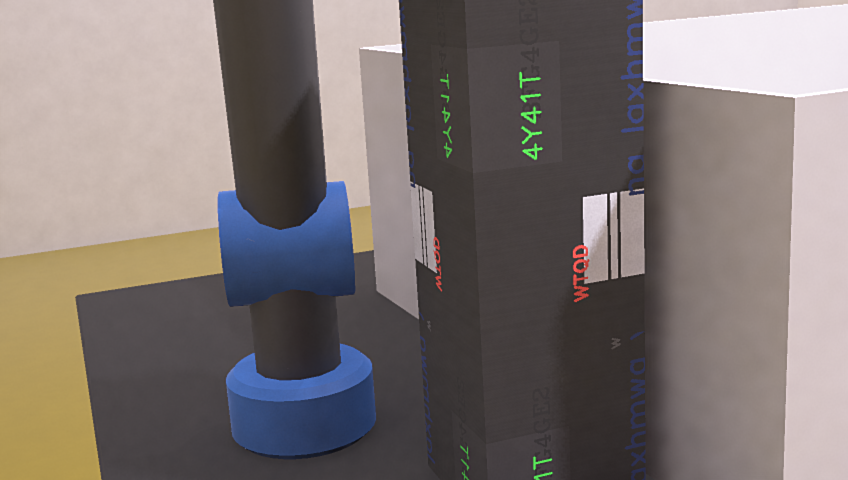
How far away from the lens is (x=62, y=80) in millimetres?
3663

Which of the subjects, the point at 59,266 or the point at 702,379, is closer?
the point at 702,379

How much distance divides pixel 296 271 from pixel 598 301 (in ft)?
0.47

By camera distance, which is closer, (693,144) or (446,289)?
(693,144)

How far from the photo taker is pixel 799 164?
1.112 ft

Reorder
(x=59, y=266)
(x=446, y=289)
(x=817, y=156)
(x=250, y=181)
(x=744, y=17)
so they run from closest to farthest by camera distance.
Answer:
(x=817, y=156)
(x=446, y=289)
(x=250, y=181)
(x=744, y=17)
(x=59, y=266)

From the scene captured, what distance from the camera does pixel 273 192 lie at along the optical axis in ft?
1.49

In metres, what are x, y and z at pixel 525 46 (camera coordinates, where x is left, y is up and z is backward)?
(-0.036, 0.068, -0.362)

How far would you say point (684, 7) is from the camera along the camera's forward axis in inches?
178.95

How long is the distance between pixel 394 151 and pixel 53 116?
10.862 feet

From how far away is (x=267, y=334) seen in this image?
481 millimetres

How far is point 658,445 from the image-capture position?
17.13 inches

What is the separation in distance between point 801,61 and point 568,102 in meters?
0.54

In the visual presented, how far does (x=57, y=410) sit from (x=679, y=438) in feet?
7.00

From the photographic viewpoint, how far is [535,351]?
1.281 feet

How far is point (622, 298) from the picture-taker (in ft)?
1.31

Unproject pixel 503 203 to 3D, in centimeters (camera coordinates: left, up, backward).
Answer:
(-2.9, 1.3, -37.2)

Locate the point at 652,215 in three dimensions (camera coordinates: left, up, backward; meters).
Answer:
(-0.092, 0.010, -0.414)

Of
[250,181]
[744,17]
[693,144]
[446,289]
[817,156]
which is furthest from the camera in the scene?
[744,17]

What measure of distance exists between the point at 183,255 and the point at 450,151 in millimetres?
3320

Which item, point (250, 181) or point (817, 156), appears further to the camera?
point (250, 181)

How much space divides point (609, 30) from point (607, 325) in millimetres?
112

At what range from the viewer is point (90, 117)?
3724 millimetres
